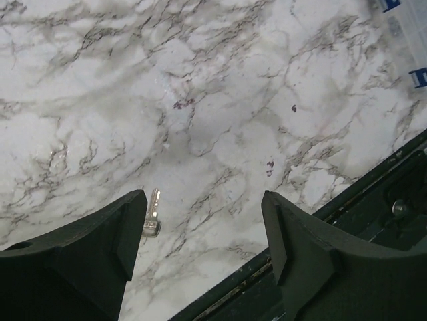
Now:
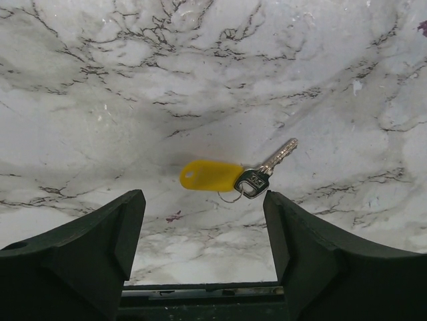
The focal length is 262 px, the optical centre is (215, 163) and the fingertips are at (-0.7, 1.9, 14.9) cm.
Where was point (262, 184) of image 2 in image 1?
[156, 224]
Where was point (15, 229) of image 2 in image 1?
out of view
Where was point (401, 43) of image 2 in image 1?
[172, 117]
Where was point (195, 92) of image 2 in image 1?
[84, 197]
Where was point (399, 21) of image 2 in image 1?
[163, 110]
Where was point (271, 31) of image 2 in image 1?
[104, 147]
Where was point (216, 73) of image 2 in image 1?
[89, 182]
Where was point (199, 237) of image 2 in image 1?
[143, 283]
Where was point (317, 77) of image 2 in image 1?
[143, 153]
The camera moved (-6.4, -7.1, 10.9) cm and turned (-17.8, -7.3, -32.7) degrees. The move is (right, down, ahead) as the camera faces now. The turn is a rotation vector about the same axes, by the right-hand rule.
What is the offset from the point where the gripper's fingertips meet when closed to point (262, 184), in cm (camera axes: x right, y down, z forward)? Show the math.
In image 1: (156, 224)
Lens distortion: small
Corrected for the turn = (156, 224) rotated by (17.8, 7.3, 32.7) degrees = (189, 114)
Parallax in x = 189 - 262 = -73 px
Pixels from centre = 189 - 215 = -26 px
Depth = (focal length * move right - pixels from centre * move ahead) / parallax = (262 * (-6.4) - (-26) * 10.9) / (-73) = (-1676.8 - (-283.4)) / (-73) = -1393.4 / (-73) = 19.1 cm
Right of the camera = (x - centre x) * depth / focal length = (262 - 215) * 19.1 / 262 = 3.4 cm
Down from the camera = (y - centre y) * depth / focal length = (184 - 163) * 19.1 / 262 = 1.5 cm
Offset = (right, down, depth) - fingertips = (3.4, 1.5, 19.1) - (-0.7, 1.9, 14.9) = (4.1, -0.4, 4.2) cm
Would closing now pinch that exact spot? no
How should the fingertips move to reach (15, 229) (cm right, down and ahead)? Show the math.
In image 1: out of view, so can't triangulate
Estimated depth ~ 19.7 cm
Right of the camera ~ -15.3 cm
Down from the camera ~ 5.0 cm
Offset = (right, down, depth) - fingertips = (-15.3, 5.0, 19.7) - (-0.7, 1.9, 14.9) = (-14.6, 3.1, 4.8) cm
Would closing now pinch that exact spot? no
